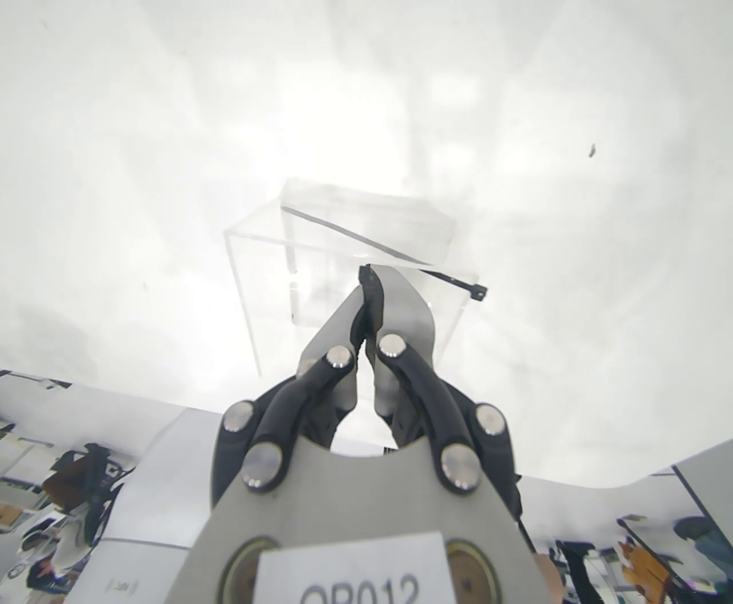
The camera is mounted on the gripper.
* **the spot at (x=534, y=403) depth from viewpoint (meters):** 0.19
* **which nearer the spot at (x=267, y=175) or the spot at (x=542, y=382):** spot at (x=267, y=175)
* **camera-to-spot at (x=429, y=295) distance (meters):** 0.15
